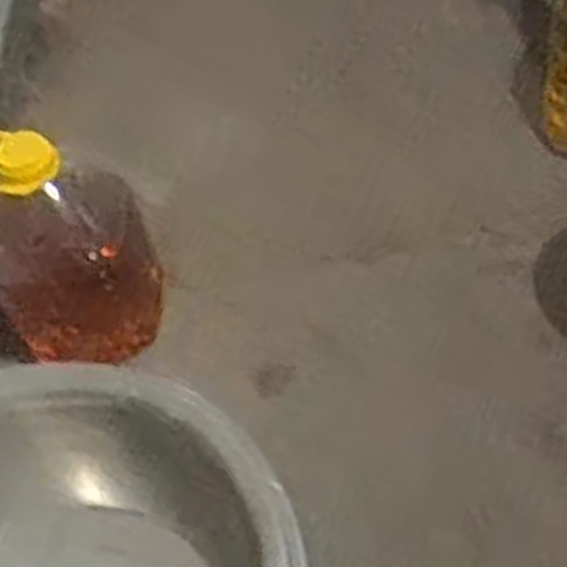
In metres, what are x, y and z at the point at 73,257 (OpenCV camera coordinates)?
(-0.317, -0.041, 1.613)

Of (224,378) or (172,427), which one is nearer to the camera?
(172,427)

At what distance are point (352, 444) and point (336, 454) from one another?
0.097ft

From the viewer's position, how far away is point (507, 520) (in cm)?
159.9

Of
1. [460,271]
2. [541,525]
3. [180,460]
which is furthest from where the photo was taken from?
[460,271]

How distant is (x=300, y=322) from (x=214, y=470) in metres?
0.73

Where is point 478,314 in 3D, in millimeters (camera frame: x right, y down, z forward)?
(328, 52, 1695)

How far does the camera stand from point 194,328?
5.630 ft

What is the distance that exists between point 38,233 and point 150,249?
244mm

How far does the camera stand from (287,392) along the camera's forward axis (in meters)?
1.70

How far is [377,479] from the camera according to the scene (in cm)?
164.4

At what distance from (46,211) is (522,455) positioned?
2.718 feet

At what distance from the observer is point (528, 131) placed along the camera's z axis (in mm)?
1914

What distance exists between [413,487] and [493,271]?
15.45 inches

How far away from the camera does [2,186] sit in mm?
1520

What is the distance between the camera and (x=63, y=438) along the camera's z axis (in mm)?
1079

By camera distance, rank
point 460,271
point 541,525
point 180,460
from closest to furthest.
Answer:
1. point 180,460
2. point 541,525
3. point 460,271

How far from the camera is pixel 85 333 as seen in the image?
169.6cm

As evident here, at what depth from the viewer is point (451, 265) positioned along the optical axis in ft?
5.76

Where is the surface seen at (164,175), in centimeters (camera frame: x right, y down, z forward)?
(-26.9, -24.9, 239.8)

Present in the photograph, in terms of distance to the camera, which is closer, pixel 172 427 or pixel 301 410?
pixel 172 427

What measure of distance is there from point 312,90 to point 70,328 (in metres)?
0.81
